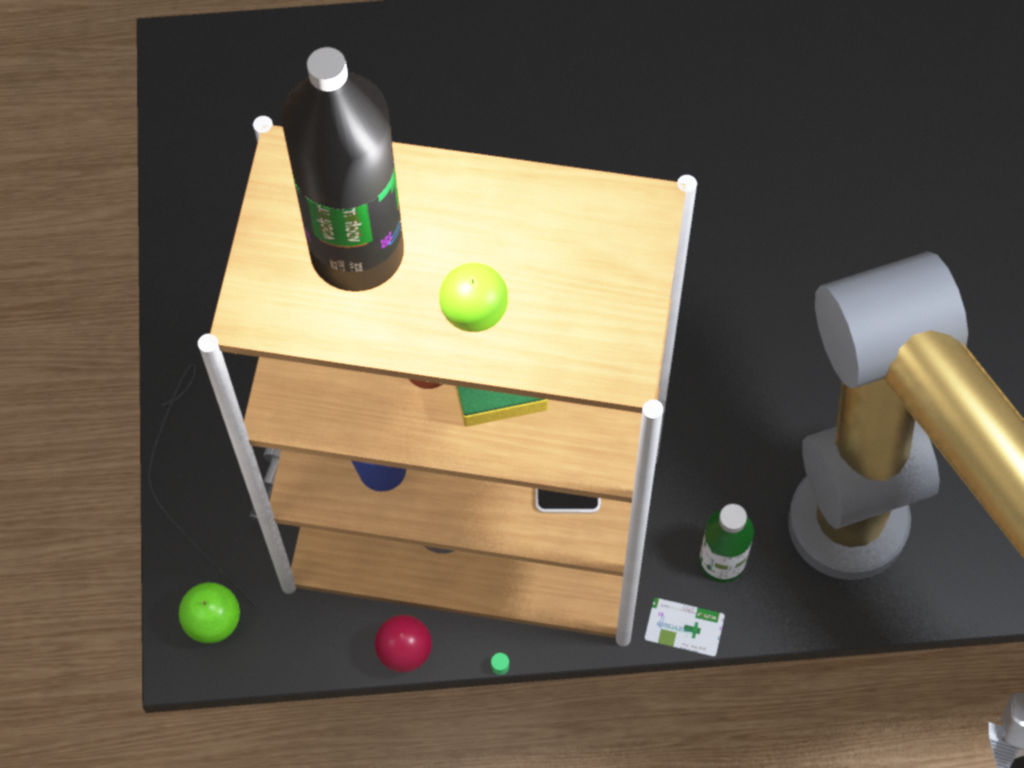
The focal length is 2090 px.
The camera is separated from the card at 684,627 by 2.48 m.
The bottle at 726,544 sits 2.40 m from the camera.
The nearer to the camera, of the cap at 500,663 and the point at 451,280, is the point at 451,280.
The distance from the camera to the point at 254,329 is 1.89 m.
